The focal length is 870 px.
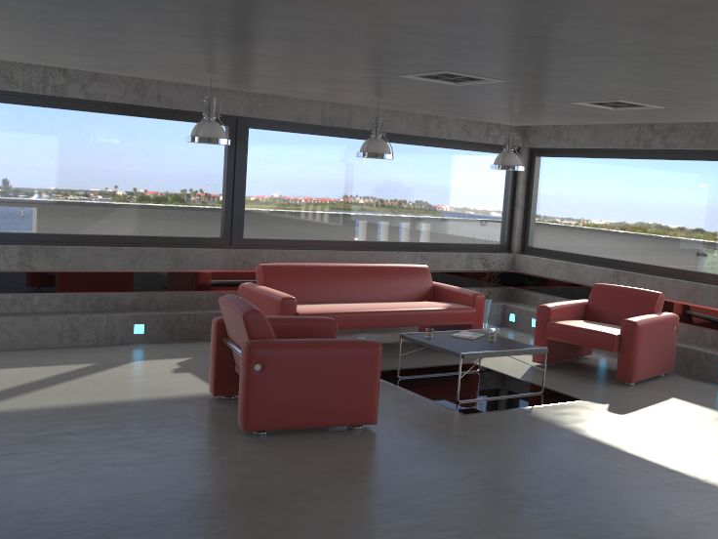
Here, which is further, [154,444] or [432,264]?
[432,264]

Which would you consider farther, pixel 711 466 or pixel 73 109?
pixel 73 109

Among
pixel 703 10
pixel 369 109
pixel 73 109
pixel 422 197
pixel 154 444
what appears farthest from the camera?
pixel 422 197

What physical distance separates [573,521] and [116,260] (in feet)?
19.5

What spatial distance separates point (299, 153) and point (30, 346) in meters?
3.71

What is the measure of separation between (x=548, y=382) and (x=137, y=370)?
12.9ft

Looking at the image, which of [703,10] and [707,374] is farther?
[707,374]

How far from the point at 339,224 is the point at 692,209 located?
419 cm

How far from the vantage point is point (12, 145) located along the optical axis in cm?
869

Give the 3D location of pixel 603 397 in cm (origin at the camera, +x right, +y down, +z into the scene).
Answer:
(227, 119, 795)

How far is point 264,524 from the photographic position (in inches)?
182

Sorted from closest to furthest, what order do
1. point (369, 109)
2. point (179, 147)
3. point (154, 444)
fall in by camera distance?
point (154, 444), point (179, 147), point (369, 109)

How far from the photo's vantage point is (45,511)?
4.65 m

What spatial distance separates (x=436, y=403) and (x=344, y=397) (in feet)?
4.26

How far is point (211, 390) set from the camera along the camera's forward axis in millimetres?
7061

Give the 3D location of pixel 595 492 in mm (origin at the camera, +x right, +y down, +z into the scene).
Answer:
(1494, 1408, 5396)

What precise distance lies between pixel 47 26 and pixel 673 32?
3.65 meters

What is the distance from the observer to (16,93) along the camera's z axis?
8579mm

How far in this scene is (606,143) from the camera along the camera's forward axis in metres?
10.7

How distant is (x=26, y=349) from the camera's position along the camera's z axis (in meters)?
8.52

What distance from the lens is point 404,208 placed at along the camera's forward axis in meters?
11.2

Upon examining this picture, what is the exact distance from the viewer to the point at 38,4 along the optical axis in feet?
15.1

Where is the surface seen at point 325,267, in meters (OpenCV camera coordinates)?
(-0.37, -0.03, 9.67)
